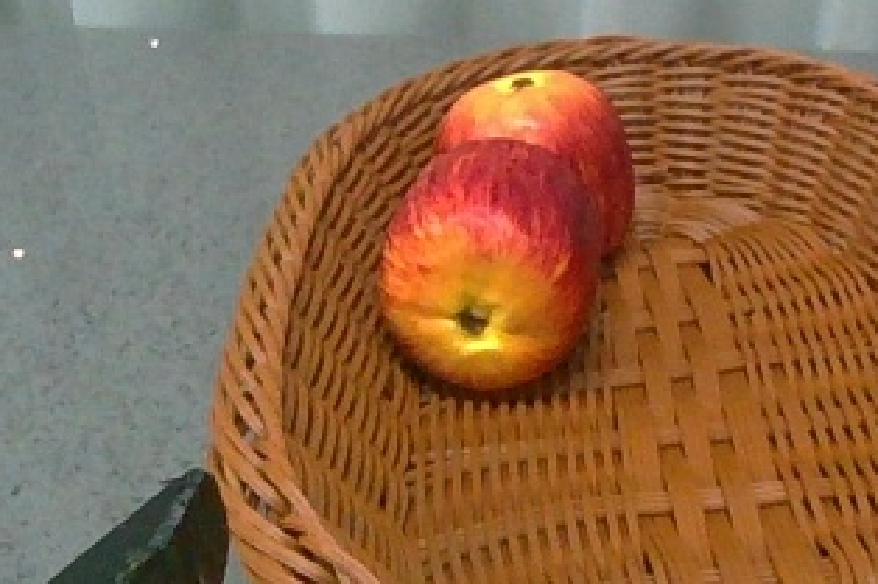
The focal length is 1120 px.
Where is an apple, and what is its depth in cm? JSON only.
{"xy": [493, 238], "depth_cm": 30.8}
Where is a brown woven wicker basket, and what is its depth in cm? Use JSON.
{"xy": [795, 571], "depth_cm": 27.5}
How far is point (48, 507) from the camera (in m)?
0.31
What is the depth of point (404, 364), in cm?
33.4
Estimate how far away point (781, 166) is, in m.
0.44
